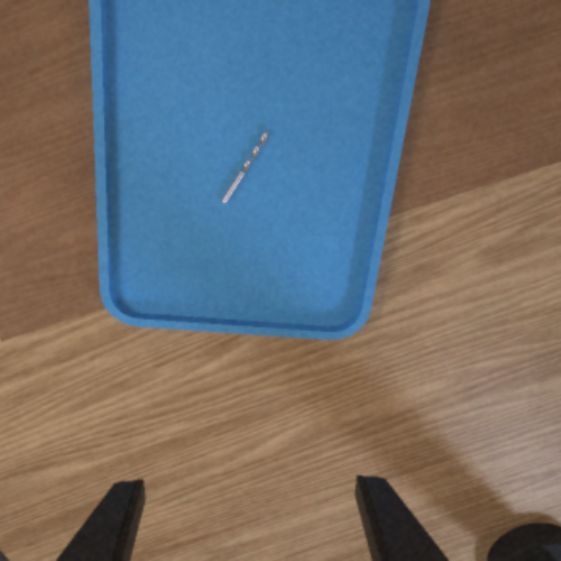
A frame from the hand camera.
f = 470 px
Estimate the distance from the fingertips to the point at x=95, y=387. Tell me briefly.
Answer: 340 millimetres, roughly.
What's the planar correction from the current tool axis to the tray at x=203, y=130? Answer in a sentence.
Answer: Move 31 millimetres to the left and 53 millimetres up.
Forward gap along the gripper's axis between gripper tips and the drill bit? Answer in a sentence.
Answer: That'd be 261 millimetres.
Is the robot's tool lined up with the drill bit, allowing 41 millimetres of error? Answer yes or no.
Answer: yes
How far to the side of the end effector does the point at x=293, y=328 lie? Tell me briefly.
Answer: Probably 34 millimetres to the right.
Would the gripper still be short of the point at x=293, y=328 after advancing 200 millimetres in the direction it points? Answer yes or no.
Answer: yes
